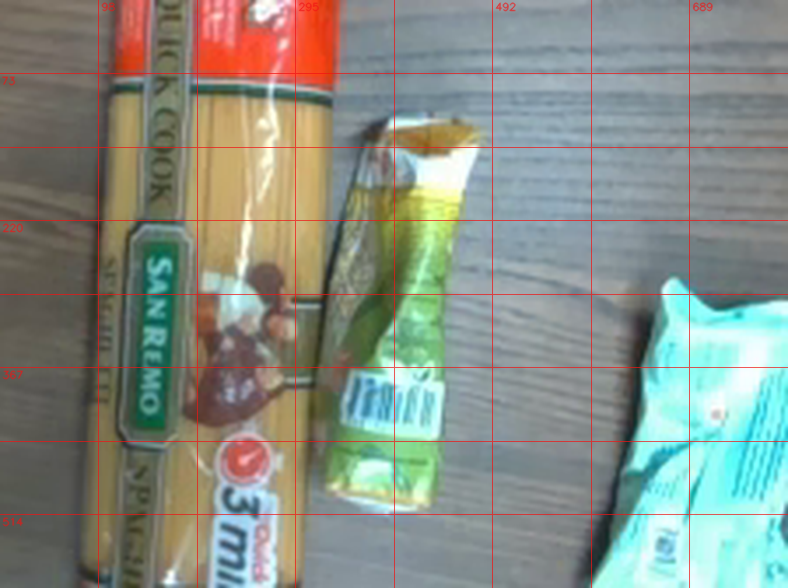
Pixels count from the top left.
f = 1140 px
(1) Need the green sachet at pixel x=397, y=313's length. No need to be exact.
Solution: Approx. 14 centimetres
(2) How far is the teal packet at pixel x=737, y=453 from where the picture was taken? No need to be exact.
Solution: Approx. 42 centimetres
